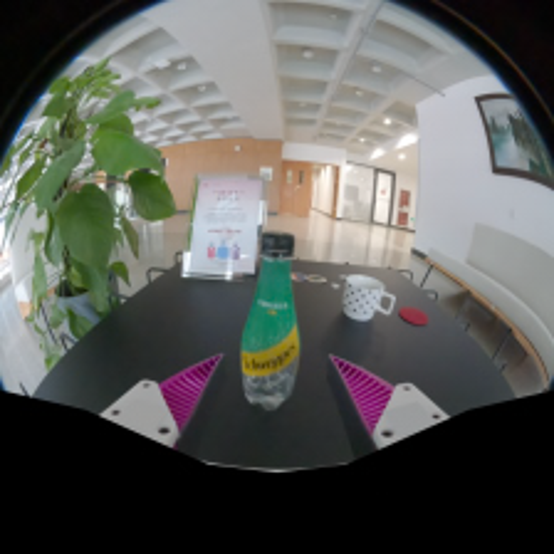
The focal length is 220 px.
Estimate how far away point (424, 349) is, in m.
0.35
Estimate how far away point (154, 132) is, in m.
5.02
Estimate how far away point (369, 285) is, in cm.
48.4
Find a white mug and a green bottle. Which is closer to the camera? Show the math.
White mug: pixel (362, 298), depth ≈ 43.2 cm
Green bottle: pixel (270, 347), depth ≈ 19.6 cm
Compare the depths: 19.6 < 43.2
Closer to the camera: green bottle
